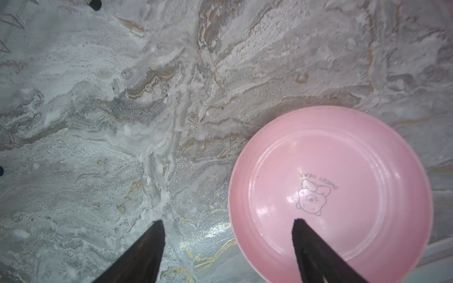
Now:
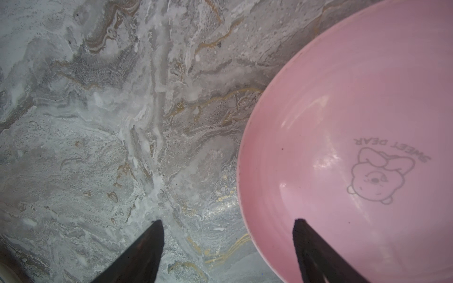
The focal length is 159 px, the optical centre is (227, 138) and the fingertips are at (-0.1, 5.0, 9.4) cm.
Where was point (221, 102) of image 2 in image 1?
[220, 143]
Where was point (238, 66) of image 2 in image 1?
[233, 122]
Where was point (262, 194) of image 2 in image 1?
[243, 207]
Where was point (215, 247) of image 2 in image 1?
[204, 252]
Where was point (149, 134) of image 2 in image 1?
[164, 159]
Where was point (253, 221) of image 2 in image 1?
[238, 227]
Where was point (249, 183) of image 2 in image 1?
[236, 197]
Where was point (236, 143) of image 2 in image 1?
[228, 170]
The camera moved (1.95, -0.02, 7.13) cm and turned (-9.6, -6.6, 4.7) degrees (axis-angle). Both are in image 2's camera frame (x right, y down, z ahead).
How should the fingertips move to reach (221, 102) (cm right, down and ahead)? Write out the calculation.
Match in image 1: (220, 143)
Lens distortion: small
Without the rotation = (220, 143) rotated by (9.6, 6.6, -4.7) degrees = (238, 116)
Disparity in x = 238 - 221 = 17 px
Pixels from centre = 238 - 227 = 11 px
Depth = (focal length * move right - pixels from centre * move ahead) / disparity = (159 * 1.95 - 11 * 7.13) / 17 = (310.05 - 78.43) / 17 = 231.62 / 17 = 13.6 cm
Right of the camera: about -0.5 cm
Down from the camera: about -2.8 cm
From the fingertips = (right, down, depth) - fingertips = (-0.5, -2.8, 13.6) - (-0.1, 5.0, 9.4) = (-0.4, -7.8, 4.2) cm
Is that point where the fingertips would close? no
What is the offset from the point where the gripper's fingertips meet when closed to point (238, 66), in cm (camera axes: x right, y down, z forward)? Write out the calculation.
Match in image 1: (233, 122)
Lens distortion: small, but non-square pixels can throw off triangulation
Depth: about 13.0 cm
Right of the camera: about 0.9 cm
Down from the camera: about -5.5 cm
From the fingertips = (right, down, depth) - fingertips = (0.9, -5.5, 13.0) - (-0.1, 5.0, 9.4) = (1.0, -10.5, 3.6) cm
Is that point where the fingertips would close? no
